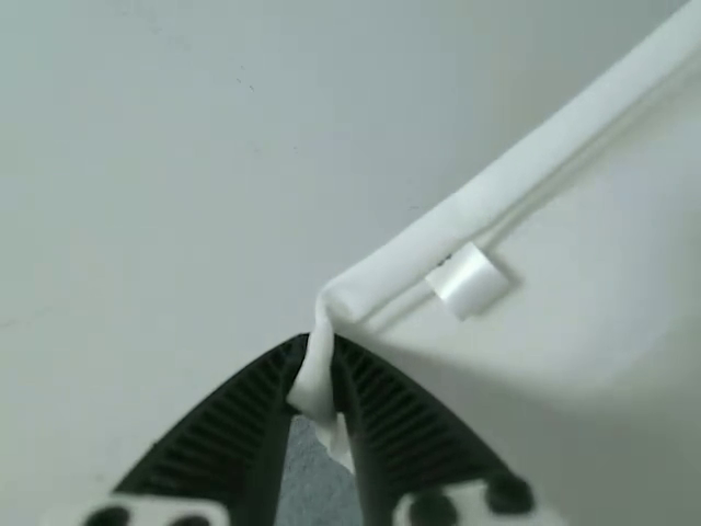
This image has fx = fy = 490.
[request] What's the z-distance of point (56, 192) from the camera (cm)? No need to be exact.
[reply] Point (56, 192) sits about 28 cm away.
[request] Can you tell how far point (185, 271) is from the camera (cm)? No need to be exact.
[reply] The camera is 32 cm from point (185, 271).
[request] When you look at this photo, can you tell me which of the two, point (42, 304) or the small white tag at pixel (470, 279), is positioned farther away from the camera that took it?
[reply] Point (42, 304) is further.
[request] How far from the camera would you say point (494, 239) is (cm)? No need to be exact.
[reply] 16 cm or so.
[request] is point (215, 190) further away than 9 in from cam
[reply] yes
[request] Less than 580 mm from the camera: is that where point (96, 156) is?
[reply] yes
